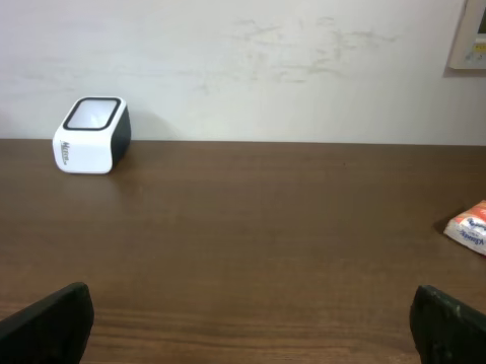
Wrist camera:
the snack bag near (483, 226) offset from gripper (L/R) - right by 25.7 cm
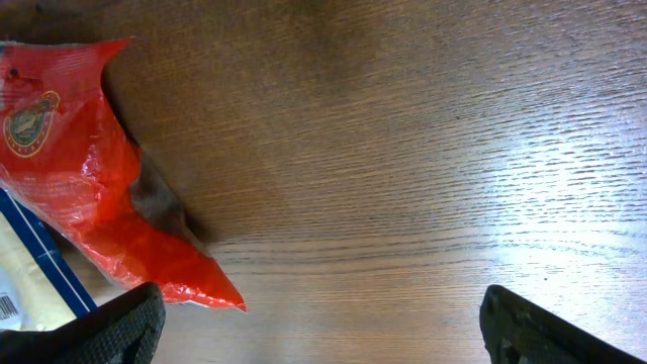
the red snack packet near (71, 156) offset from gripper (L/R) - left by 11.2 cm
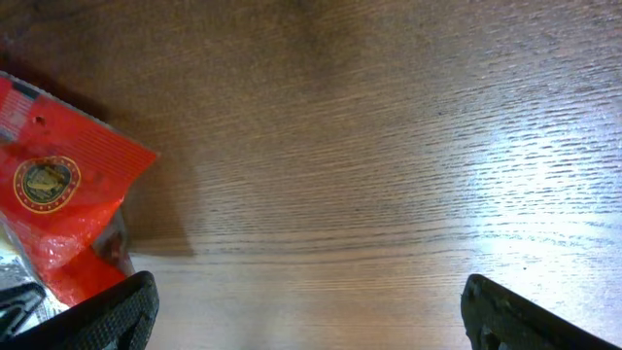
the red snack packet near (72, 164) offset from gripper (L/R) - left by 11.2 cm
